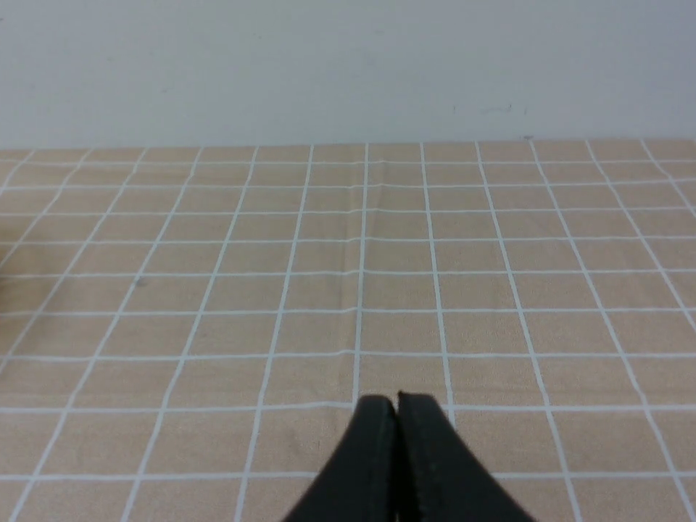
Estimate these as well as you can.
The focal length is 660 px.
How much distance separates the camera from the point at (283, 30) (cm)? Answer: Approx. 51.9 cm.
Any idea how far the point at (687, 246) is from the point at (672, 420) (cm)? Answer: Approx. 16.6 cm.
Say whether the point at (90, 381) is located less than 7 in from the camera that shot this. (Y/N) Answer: N.
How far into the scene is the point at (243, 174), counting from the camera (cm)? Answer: Approx. 53.9 cm.
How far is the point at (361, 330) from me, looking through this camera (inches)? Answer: Approx. 14.8 in.
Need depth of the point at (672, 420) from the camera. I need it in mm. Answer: Approx. 315 mm.
